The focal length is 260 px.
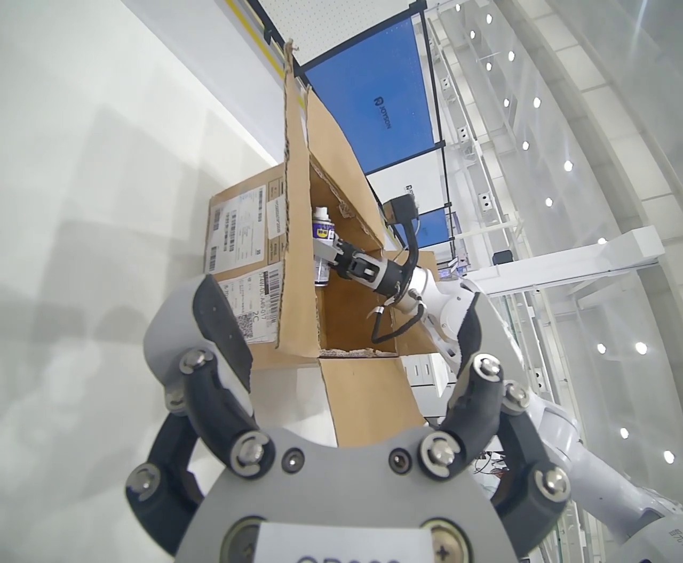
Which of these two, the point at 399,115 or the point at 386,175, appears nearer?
the point at 399,115

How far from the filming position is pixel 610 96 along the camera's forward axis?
4894 mm

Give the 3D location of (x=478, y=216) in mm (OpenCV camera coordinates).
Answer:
(3470, -1720, 6719)

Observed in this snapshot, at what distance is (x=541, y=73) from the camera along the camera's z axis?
5770mm

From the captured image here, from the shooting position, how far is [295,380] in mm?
443

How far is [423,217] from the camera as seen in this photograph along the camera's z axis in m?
4.323

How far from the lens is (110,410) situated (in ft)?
0.672

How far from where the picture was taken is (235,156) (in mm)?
415

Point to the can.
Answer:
(322, 274)

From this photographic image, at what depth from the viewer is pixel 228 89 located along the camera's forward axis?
4.421 ft

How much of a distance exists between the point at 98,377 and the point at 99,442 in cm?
5.2

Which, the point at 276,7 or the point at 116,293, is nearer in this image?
the point at 116,293

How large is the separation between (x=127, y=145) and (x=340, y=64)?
2.426 meters

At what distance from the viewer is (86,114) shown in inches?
8.89

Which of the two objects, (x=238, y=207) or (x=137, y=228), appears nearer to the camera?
(x=137, y=228)

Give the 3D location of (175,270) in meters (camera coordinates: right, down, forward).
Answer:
(-0.199, -0.013, 0.287)

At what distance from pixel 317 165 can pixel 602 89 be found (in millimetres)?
8398

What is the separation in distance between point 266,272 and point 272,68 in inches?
89.30
